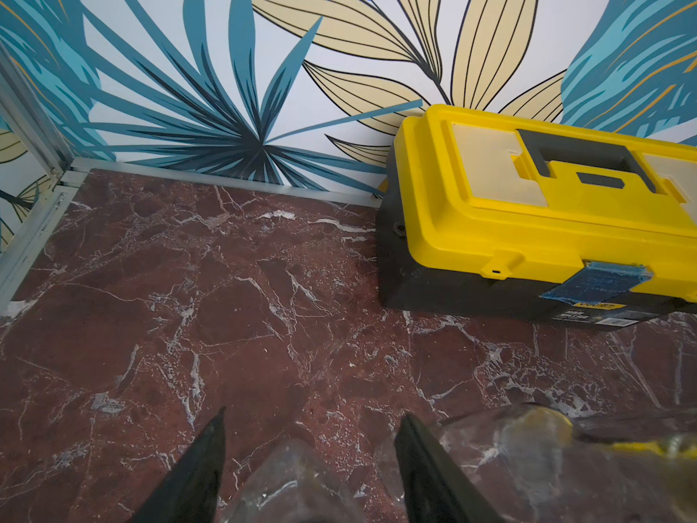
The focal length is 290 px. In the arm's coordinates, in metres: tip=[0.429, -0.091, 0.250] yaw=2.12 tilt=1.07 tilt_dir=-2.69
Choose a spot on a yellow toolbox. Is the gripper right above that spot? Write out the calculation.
Yellow toolbox: pixel (537, 220)
Where the gripper would land: (270, 455)
Error right in the image ~ 0.194 m
Error up in the image ~ 0.148 m
Image right, in the arm's axes = (cos(yaw), sin(yaw)) = (cos(2.12), sin(2.12)) = (-0.522, 0.853)
Image up, in the arm's axes = (-sin(yaw), cos(yaw)) = (-0.853, -0.522)
Move = error right * image right + error up * image up = 0.194 * (-0.522, 0.853) + 0.148 * (-0.853, -0.522) = (-0.228, 0.088) m
Goal = tip + move = (0.429, -0.091) + (-0.228, 0.088) = (0.201, -0.003) m
Length of the move = sqrt((-0.228)**2 + 0.088**2) = 0.244 m
Lined up (within 0.02 m)? 0.244 >= 0.02, so no
